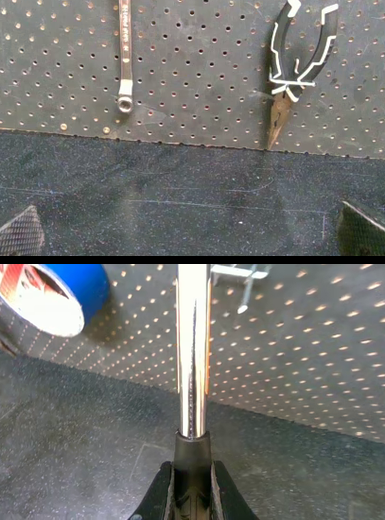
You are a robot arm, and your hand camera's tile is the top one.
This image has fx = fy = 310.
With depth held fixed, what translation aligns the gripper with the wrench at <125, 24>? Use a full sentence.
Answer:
In the plane perpendicular to the gripper's axis, the tool must move to align with the wrench at <125, 24> by 7.2cm to the left and 1.3cm up.
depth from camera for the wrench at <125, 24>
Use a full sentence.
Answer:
The camera depth at the wrench at <125, 24> is 30.9cm.
